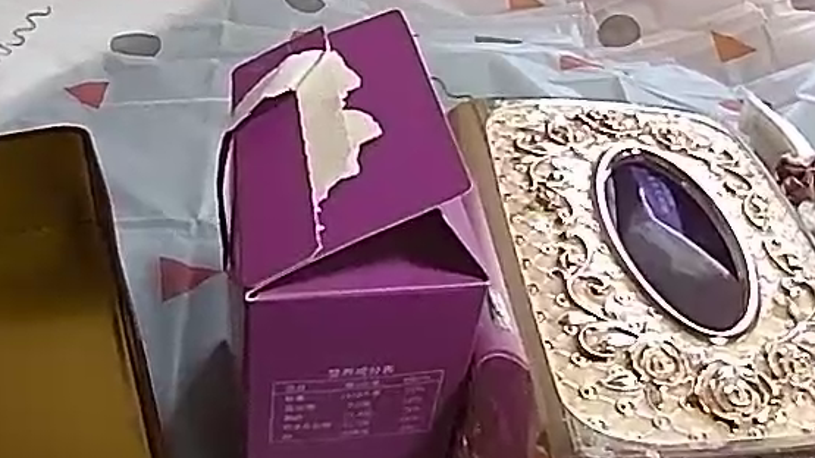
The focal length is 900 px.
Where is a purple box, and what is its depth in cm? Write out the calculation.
Pixel: (360, 300)
Opposite edges: (230, 290), (487, 274)
Size in pixels = sqrt((487 - 230)**2 + (290 - 274)**2) = 257 px
Real size ~ 6.1 cm
Distance from the camera = focal length * real size / size in pixels = 900 * 6.1 / 257 = 21.4 cm
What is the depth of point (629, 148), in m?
0.284
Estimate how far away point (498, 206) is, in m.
0.262
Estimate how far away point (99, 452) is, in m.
0.308
